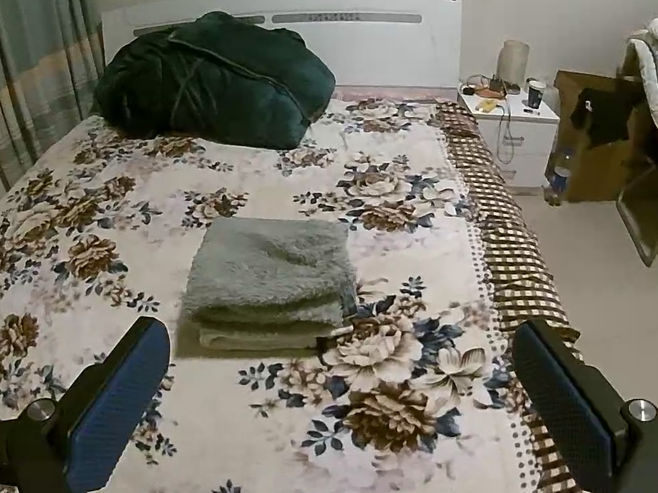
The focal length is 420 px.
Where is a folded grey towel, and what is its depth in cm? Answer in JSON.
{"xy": [271, 276], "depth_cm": 74.2}
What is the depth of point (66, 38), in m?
1.489
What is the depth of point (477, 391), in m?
0.669
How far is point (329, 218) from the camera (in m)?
1.080
